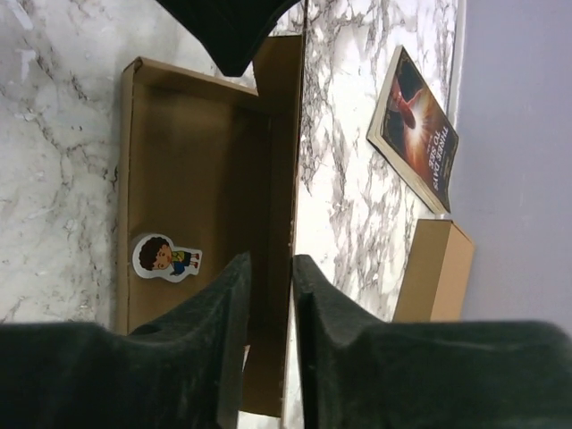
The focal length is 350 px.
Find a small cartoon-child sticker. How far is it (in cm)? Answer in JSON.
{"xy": [157, 258], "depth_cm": 24.1}
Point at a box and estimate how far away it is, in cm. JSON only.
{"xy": [435, 279], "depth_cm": 46.1}
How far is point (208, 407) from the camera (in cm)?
6.6
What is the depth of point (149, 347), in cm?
4.1
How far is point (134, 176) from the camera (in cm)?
23.9
